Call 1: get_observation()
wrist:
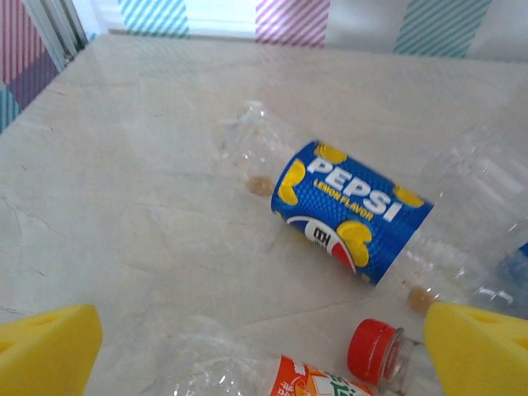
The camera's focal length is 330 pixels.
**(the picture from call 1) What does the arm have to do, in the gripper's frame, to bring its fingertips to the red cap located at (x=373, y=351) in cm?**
right by 5.2 centimeters, down by 5.7 centimeters and forward by 3.5 centimeters

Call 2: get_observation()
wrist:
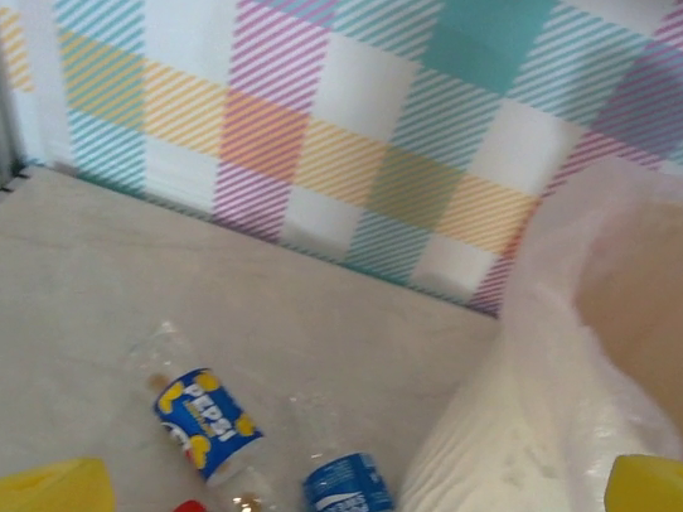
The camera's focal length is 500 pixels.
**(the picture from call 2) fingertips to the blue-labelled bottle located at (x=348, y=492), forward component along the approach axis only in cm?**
20.0 centimeters

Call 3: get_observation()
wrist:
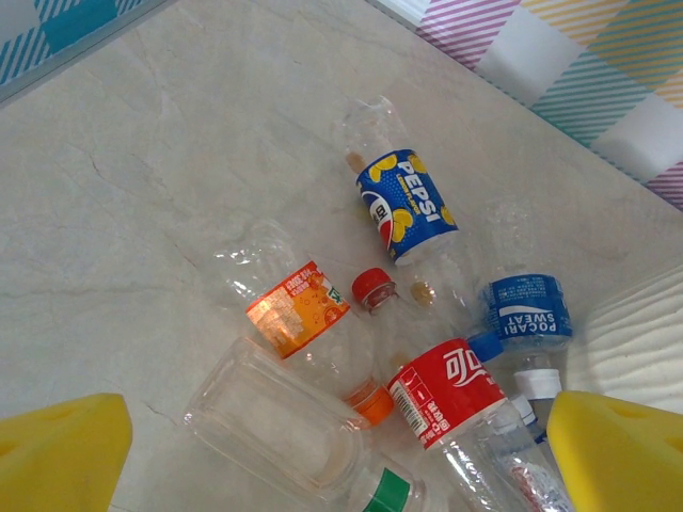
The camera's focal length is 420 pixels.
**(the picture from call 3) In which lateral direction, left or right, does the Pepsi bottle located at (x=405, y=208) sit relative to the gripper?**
right

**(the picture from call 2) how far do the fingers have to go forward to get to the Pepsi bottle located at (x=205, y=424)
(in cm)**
22.7 centimeters

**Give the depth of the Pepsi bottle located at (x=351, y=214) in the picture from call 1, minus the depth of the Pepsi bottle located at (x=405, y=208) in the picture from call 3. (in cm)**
-14.3 centimeters

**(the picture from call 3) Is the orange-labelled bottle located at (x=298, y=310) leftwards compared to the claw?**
yes

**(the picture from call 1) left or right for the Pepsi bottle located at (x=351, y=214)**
right

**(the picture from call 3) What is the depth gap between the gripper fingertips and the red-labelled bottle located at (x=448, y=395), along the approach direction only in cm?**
11.9 centimeters

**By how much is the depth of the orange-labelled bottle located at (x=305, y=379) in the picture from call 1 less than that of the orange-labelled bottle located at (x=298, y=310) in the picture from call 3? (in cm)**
14.0 centimeters

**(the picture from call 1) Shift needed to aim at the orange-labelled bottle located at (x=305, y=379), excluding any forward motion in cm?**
right by 1.7 centimeters and down by 4.3 centimeters

